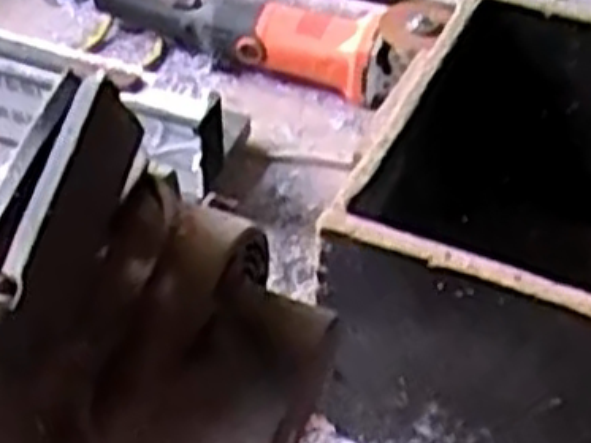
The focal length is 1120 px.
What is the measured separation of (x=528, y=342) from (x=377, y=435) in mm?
149

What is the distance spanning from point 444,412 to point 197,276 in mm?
280

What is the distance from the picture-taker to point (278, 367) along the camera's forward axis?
1.560 feet

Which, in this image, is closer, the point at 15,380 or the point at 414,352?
the point at 15,380

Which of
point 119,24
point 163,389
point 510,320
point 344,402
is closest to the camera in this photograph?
point 163,389

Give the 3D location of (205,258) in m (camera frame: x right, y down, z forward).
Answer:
(-0.039, 0.016, 0.479)

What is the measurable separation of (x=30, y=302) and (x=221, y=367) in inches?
3.71

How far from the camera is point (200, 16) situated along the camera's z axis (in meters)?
1.04

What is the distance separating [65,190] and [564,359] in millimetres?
322

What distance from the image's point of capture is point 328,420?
759mm

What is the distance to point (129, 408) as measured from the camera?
45.1 cm

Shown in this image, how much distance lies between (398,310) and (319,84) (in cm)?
38.8

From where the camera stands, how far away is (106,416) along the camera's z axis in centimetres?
44.5

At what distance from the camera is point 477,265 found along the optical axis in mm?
617

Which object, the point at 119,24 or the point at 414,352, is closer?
the point at 414,352

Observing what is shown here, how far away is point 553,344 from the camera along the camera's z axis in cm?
62.1

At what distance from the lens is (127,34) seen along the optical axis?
106.0 cm

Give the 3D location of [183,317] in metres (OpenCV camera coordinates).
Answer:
(-0.047, 0.040, 0.470)

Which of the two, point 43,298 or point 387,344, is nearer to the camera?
point 43,298

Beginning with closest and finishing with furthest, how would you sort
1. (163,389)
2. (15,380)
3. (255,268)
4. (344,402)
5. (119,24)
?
1. (15,380)
2. (163,389)
3. (255,268)
4. (344,402)
5. (119,24)

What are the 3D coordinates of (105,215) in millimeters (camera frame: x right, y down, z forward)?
(-79, -2, 462)

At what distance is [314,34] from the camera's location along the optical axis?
3.270ft

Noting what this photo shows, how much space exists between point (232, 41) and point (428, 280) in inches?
17.92
